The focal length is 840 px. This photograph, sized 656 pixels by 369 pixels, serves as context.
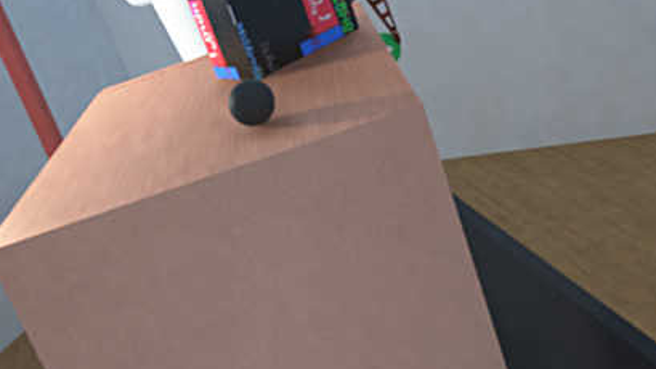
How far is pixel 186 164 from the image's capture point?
18.33 inches

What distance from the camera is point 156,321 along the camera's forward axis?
1.518 ft

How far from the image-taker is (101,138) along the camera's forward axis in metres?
0.583

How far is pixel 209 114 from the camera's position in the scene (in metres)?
0.546

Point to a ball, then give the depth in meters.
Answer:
[251, 101], 0.471 meters

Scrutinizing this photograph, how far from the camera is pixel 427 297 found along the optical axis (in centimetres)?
46.8

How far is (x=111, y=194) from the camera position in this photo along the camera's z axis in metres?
0.460

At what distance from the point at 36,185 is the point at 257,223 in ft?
0.561

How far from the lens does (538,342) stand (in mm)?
1101

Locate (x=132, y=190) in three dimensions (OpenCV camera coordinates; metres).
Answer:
(-0.107, 0.003, 0.456)

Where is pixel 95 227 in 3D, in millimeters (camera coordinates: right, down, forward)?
(-122, 22, 440)

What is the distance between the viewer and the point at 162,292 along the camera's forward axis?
456 mm
